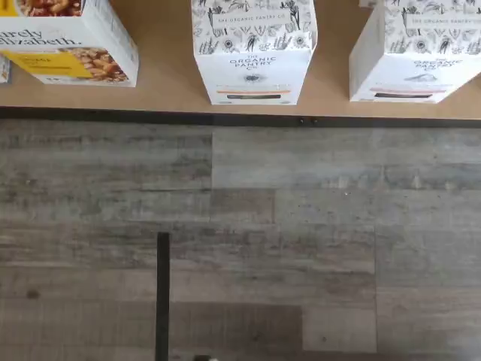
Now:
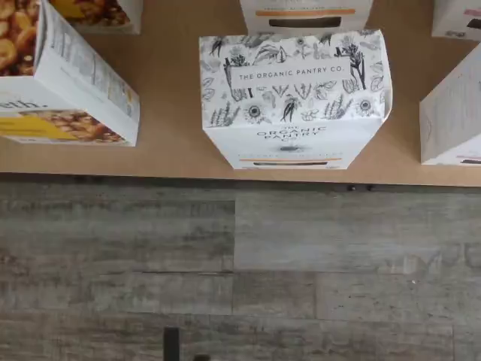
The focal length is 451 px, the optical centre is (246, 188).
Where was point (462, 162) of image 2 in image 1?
[375, 95]
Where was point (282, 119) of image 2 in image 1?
[247, 49]
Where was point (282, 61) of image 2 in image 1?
[246, 10]
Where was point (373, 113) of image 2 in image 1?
[305, 46]
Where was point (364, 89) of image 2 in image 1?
[299, 29]
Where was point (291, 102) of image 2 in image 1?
[252, 38]
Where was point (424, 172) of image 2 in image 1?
[351, 107]
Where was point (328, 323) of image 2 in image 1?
[283, 225]
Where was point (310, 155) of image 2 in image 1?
[267, 85]
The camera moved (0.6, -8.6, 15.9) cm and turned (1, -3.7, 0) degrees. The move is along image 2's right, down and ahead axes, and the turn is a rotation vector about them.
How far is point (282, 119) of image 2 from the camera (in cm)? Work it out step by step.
In image 1: (247, 49)
Lens distortion: small
Corrected for the turn = (247, 49) rotated by (-1, 3.7, 0) degrees = (276, 57)
Shift in y = 57 - 119 = -62 px
Pixels from centre = 57 - 188 = -131 px
Depth = (focal length * move down - pixels from centre * move ahead) / shift = (451 * (-8.6) - (-131) * 15.9) / (-62) = (-3878.6 - (-2082.9)) / (-62) = -1795.7 / (-62) = 29.0 cm
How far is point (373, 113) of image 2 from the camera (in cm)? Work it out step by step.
In image 1: (305, 46)
Lens distortion: small
Corrected for the turn = (305, 46) rotated by (-1, 3.7, 0) degrees = (335, 53)
Shift in y = 53 - 113 = -60 px
Pixels from centre = 53 - 188 = -135 px
Depth = (focal length * move down - pixels from centre * move ahead) / shift = (451 * (-8.6) - (-135) * 15.9) / (-60) = (-3878.6 - (-2146.5)) / (-60) = -1732.1 / (-60) = 28.9 cm
